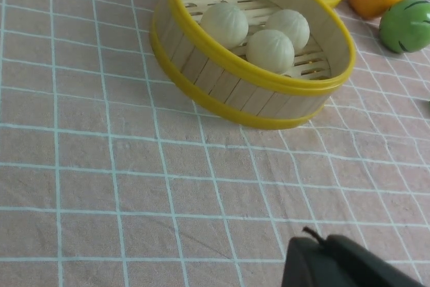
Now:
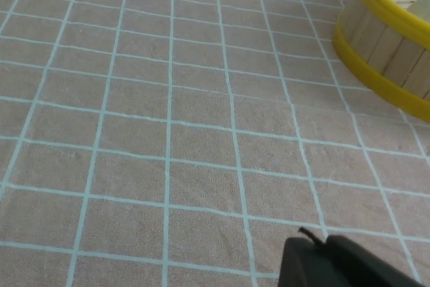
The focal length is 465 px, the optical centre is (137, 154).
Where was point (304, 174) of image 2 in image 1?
[109, 167]
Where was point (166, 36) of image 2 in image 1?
out of view
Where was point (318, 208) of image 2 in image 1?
[116, 197]
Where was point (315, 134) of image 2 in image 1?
[123, 129]
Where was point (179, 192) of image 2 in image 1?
[3, 194]
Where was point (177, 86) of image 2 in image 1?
[6, 87]
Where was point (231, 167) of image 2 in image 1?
[50, 167]
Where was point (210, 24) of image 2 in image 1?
[41, 12]
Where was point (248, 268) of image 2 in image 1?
[56, 254]
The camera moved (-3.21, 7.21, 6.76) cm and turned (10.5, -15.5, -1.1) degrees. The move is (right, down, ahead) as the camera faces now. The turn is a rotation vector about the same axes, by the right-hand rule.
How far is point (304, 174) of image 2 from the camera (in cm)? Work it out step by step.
In image 1: (109, 167)
Lens distortion: small
With the camera's turn undone = (109, 167) rotated by (-10.5, 15.5, 1.1) degrees = (236, 256)
Shift in y = 256 - 174 = 82 px
Pixels from centre = 256 - 154 = 102 px
Depth = (focal length * move down - pixels from centre * move ahead) / shift = (465 * 7.21 - 102 * 6.76) / 82 = (3352.65 - 689.52) / 82 = 2663.13 / 82 = 32.5 cm
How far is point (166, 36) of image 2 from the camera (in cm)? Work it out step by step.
In image 1: out of view, so can't triangulate
Depth ~ 43.1 cm
